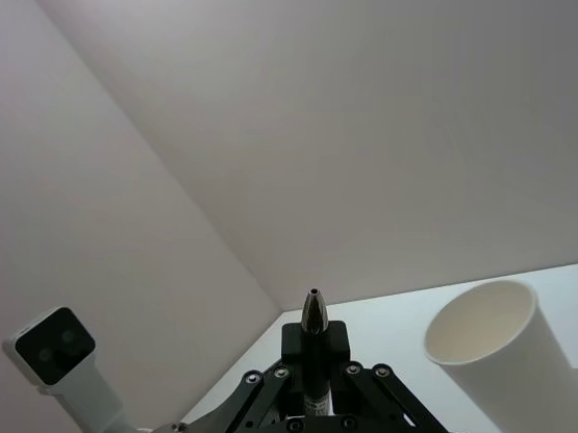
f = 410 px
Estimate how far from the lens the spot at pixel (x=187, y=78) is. 68.5 centimetres.
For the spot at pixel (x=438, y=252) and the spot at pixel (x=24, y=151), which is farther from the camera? The spot at pixel (x=24, y=151).
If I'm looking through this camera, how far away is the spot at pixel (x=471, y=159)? 45.7 centimetres.
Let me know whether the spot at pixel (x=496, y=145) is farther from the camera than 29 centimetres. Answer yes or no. Yes.
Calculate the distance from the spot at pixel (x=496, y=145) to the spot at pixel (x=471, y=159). 3.4 centimetres.
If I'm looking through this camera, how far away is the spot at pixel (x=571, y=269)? 44.0 centimetres.
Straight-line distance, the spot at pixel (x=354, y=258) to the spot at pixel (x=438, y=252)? 16.2 centimetres.
